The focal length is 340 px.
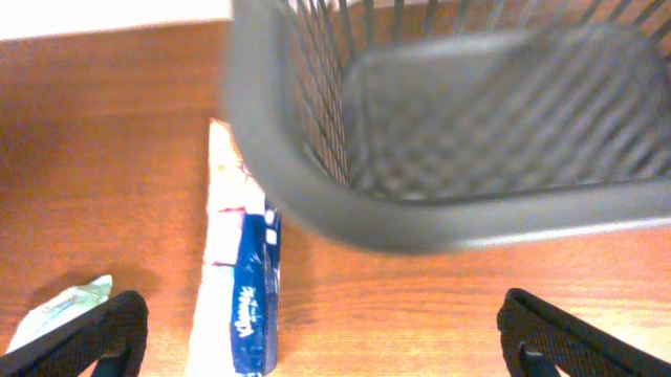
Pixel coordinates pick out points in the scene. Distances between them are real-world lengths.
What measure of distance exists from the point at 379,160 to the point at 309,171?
27.1cm

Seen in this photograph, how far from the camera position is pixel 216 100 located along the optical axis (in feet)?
1.51

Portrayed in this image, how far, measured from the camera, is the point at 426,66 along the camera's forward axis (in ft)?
1.34

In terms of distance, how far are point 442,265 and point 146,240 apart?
35.2cm

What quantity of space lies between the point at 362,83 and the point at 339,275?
0.752 feet

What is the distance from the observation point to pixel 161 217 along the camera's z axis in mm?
419

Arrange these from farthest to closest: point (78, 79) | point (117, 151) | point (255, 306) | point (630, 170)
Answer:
point (78, 79) > point (117, 151) > point (630, 170) > point (255, 306)

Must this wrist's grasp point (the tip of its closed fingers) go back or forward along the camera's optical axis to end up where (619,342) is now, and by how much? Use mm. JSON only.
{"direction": "back", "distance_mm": 28}

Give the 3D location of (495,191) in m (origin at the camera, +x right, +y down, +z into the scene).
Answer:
(0.170, 0.002, 0.362)

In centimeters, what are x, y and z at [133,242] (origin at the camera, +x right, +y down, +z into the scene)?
(-24.8, 6.5, 41.3)

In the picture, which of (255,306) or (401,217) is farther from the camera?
(255,306)

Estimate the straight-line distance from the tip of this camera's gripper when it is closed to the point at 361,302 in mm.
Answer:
291

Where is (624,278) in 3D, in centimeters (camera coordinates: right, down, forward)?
(30.4, 9.3, 35.5)

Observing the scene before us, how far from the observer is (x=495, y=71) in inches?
15.81

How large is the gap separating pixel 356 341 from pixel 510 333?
0.30 metres

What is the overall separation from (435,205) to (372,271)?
278 millimetres

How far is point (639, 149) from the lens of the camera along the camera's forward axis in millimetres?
362

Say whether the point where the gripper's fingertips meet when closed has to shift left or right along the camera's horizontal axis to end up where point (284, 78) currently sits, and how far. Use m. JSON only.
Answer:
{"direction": "left", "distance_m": 0.021}

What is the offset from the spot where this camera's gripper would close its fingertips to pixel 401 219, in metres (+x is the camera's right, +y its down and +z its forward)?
(0.022, -0.024, 0.018)

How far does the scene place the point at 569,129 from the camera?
14.76 inches

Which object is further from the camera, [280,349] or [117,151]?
[117,151]

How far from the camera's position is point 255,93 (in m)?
0.13

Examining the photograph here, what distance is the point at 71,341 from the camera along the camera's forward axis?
62 millimetres

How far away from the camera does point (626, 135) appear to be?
1.207 ft

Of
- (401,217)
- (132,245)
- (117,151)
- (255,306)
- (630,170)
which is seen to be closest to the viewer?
(401,217)

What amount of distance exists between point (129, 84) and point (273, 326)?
394 mm

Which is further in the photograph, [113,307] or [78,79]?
[78,79]
